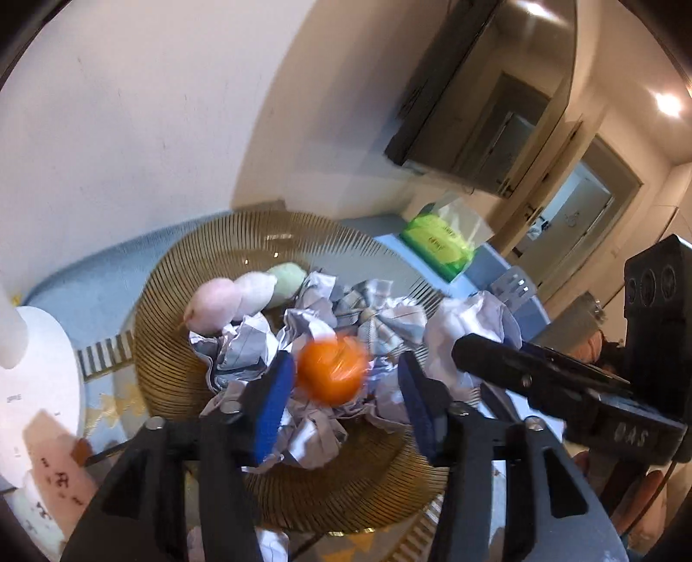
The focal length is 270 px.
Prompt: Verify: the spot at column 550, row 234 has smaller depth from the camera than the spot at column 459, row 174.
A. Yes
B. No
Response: B

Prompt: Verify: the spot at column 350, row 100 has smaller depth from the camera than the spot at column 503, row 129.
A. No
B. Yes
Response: B

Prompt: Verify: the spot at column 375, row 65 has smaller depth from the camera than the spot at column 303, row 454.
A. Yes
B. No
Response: B

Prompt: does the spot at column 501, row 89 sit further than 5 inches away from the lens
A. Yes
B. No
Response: A

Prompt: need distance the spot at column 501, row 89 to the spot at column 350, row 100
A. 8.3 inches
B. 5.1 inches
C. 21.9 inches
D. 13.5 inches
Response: A

